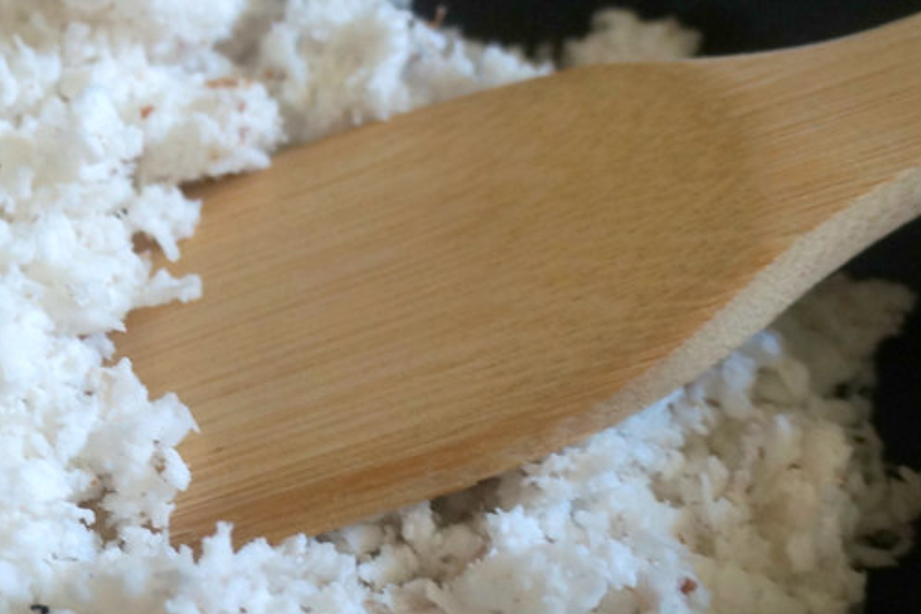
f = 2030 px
Camera-to-bamboo spoon head seen at (454, 295) range in metres? Answer in JSON.

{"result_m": 0.227}

I'd like the distance from the camera to the spot at pixel (322, 195). (in metres) Answer in JSON.

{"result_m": 0.239}

I'd like to know the distance between the bamboo spoon head seen at (454, 295) and the spot at pixel (684, 526). (in metres) Answer in JSON.

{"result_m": 0.036}

How far is the spot at pixel (684, 526) from me, looking through this camera in metres? Answer in JSON.

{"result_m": 0.220}

Guess how far the spot at pixel (574, 453) is from the lens. (in metres) Answer in JSON.

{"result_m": 0.222}

Less than 0.4 meters between the lens and the spot at pixel (624, 613)? Answer in JSON.

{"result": true}

